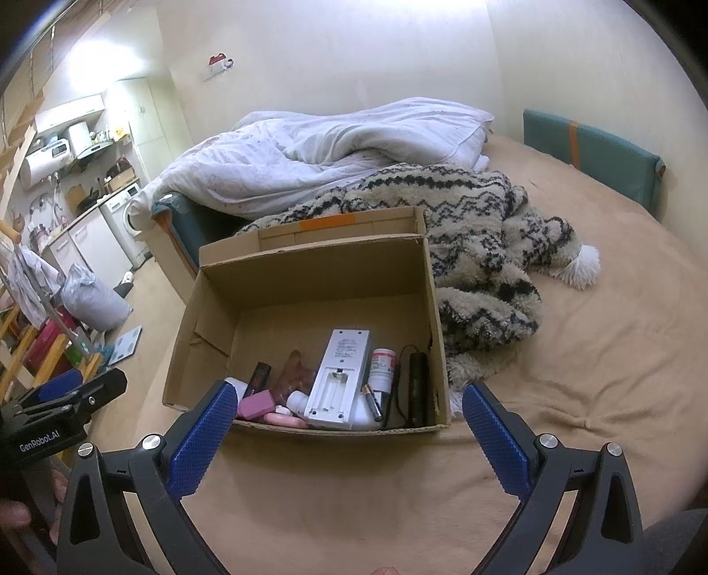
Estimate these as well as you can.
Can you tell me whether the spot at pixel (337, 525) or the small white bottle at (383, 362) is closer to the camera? The spot at pixel (337, 525), by the look of it.
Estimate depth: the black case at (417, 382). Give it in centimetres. It's about 27.8 centimetres away.
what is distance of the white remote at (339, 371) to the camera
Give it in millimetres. It's 280 millimetres away.
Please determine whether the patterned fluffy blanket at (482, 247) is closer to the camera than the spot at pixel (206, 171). Yes.
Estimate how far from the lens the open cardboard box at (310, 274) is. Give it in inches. 12.9 inches.
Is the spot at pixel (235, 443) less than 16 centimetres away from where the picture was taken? No.
